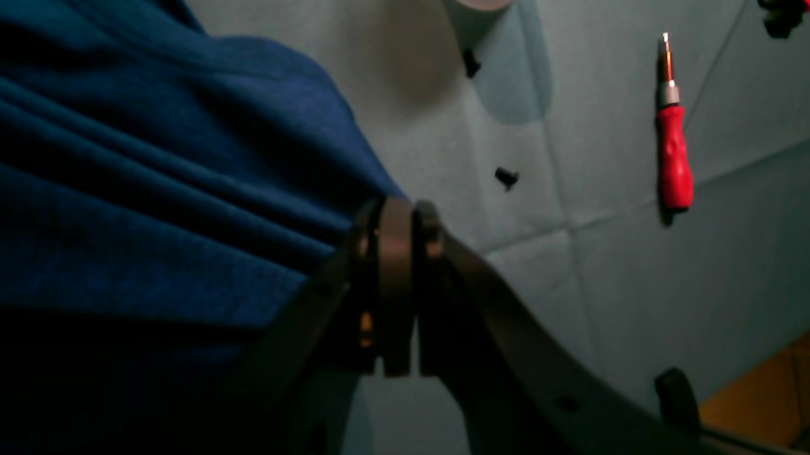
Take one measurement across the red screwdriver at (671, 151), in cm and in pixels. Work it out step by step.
True span ≈ 13.6 cm
Edge pixels: (659, 48), (679, 209)
Apparent span = √((679 - 659)² + (209 - 48)²) = 162 px
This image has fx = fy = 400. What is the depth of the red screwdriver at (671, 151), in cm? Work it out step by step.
Distance = focal length × true span / apparent span = 400 × 13.6 / 162 = 33.6 cm
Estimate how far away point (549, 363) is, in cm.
6.2
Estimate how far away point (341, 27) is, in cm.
22.5
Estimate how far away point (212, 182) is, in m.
0.173
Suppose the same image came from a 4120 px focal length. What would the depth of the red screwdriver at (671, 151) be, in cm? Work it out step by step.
Distance = focal length × true span / apparent span = 4120 × 13.6 / 162 = 345.9 cm
